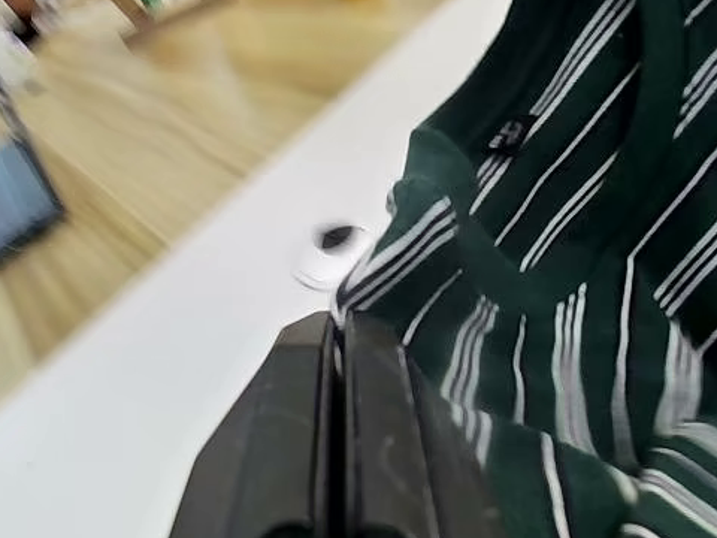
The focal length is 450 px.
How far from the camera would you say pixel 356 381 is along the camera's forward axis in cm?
6.8

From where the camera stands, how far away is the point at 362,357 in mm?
73

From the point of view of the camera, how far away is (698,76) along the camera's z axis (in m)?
0.15

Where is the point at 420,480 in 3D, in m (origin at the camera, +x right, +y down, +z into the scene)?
(0.008, 0.027, 0.058)

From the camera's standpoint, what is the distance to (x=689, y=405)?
150 millimetres

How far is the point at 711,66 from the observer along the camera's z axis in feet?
0.49

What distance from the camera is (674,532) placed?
129 millimetres

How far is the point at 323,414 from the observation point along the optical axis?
0.211 feet

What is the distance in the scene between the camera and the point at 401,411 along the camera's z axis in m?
0.06

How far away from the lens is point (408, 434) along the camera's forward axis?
0.06 meters
